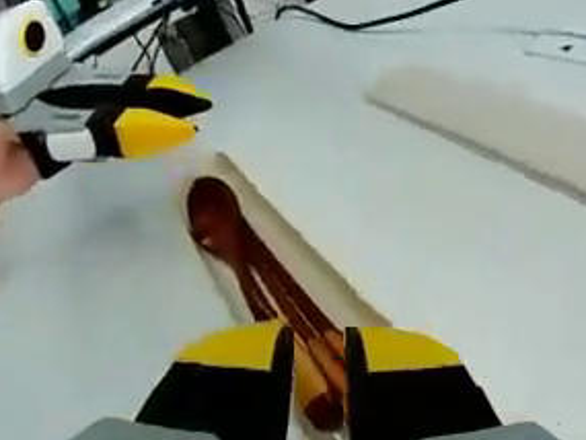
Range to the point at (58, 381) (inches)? 6.6
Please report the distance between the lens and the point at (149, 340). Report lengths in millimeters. 172
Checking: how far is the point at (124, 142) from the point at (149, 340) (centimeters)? 11.5
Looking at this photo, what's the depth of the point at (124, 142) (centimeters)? 22.9
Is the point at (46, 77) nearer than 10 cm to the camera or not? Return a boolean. false
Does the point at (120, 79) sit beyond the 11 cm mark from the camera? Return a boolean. true
